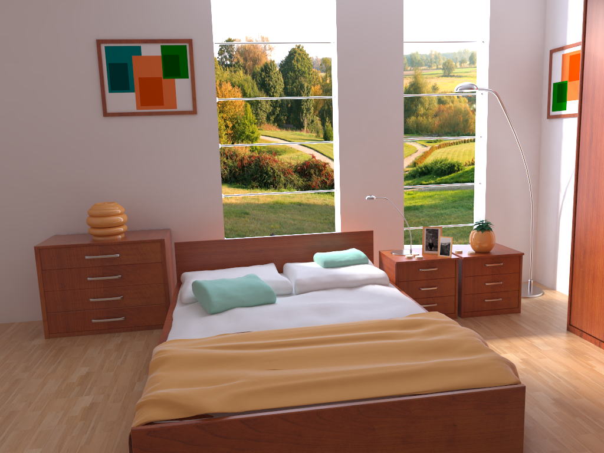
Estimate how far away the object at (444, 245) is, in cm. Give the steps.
Opposite edges: (446, 236), (444, 256)
Real span ≈ 13.1 cm
Apparent span = √((446 - 444)² + (256 - 236)²) = 20 px
Focal length ≈ 520 px
Depth = focal length × real span / apparent span = 520 × 13.1 / 20 = 340.6 cm
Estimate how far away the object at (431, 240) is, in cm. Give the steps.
Opposite edges: (432, 226), (431, 254)
Real span ≈ 19.1 cm
Apparent span = √((432 - 431)² + (254 - 226)²) = 28 px
Depth = focal length × real span / apparent span = 520 × 19.1 / 28 = 354.7 cm
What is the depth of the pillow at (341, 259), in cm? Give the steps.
Opposite edges: (314, 261), (366, 255)
Real span ≈ 35.9 cm
Apparent span = √((366 - 314)² + (261 - 255)²) = 52 px
Depth = focal length × real span / apparent span = 520 × 35.9 / 52 = 359.0 cm
